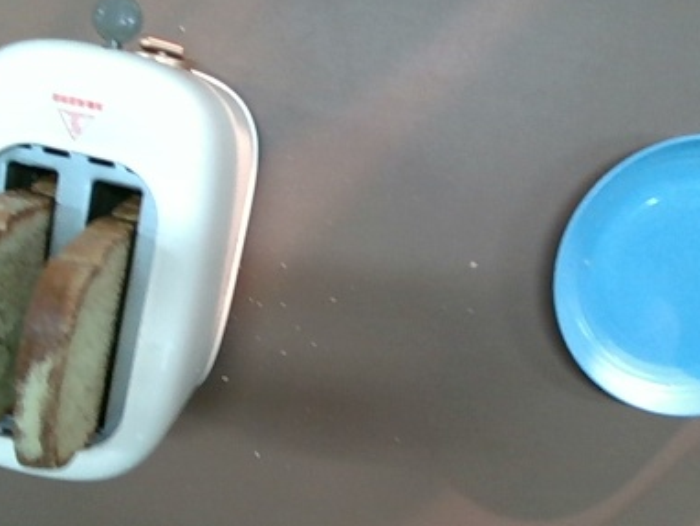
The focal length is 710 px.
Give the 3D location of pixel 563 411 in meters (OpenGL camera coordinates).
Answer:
(0.161, -0.113, -0.537)

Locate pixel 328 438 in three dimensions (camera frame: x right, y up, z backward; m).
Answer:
(-0.016, -0.134, -0.538)

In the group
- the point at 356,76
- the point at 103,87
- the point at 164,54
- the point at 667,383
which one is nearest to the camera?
the point at 103,87

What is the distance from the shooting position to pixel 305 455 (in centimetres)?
54.0

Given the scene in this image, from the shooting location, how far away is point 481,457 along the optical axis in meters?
0.54

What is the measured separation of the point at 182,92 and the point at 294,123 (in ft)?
0.53

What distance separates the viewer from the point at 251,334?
522 mm

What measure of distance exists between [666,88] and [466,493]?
330 millimetres

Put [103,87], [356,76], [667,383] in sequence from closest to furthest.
1. [103,87]
2. [356,76]
3. [667,383]

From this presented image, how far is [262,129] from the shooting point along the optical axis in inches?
19.54

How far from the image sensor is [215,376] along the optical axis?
1.733 feet

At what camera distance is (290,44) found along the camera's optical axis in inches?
19.16

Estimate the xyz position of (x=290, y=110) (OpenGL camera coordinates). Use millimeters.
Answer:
(-41, 105, -494)

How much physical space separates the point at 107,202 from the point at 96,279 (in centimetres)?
7.3

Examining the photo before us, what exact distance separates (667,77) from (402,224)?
20.8 cm

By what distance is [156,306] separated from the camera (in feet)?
1.15

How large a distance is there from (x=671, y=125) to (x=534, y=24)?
0.12 metres

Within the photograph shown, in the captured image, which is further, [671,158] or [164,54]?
[671,158]

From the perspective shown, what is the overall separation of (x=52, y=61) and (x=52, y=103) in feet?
0.06

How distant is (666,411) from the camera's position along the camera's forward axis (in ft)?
1.69

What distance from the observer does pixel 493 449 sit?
541 millimetres

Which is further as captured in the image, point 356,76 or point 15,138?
point 356,76

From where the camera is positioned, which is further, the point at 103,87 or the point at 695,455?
the point at 695,455
